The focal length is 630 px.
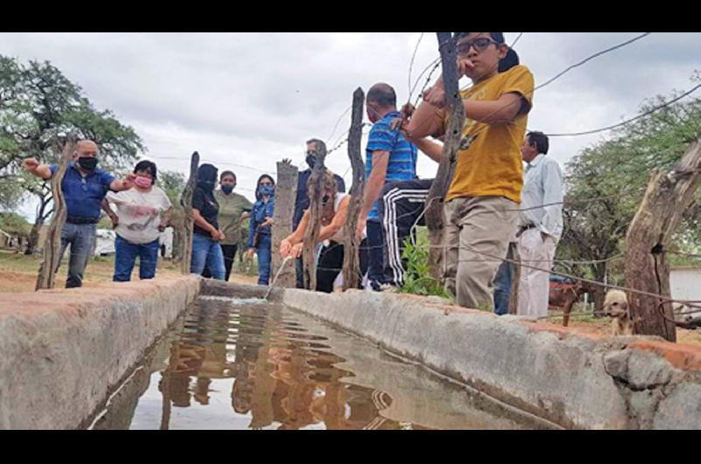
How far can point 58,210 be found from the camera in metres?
4.92

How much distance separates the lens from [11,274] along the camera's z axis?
15148mm

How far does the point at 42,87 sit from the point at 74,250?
23.2m

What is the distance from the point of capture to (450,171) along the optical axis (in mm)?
3900

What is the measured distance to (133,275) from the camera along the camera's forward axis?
19.7m

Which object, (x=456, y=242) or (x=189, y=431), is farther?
(x=456, y=242)

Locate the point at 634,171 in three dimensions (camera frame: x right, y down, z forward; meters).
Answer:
(6.78, -1.45, 15.07)

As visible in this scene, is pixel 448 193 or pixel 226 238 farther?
pixel 226 238

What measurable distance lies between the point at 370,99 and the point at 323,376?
3465 mm

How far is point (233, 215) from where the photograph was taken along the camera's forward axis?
10.1 meters

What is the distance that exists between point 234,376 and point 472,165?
199 centimetres

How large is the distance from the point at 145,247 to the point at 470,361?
4847 mm

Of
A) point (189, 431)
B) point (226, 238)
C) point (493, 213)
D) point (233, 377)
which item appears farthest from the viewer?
point (226, 238)

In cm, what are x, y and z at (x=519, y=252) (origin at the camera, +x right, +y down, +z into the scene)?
(137, 17, 512)

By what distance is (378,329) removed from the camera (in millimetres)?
4090

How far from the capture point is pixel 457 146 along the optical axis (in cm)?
380

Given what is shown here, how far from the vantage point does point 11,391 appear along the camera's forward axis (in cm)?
123

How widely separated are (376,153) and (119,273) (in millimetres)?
3016

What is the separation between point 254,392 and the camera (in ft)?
7.31

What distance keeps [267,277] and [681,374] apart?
938 centimetres

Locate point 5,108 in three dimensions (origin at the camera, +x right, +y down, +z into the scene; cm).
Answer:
(-1329, -478, 2434)

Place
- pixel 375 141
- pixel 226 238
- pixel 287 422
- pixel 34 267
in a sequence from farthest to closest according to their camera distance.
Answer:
pixel 34 267
pixel 226 238
pixel 375 141
pixel 287 422

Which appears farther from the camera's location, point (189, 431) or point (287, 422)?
point (287, 422)
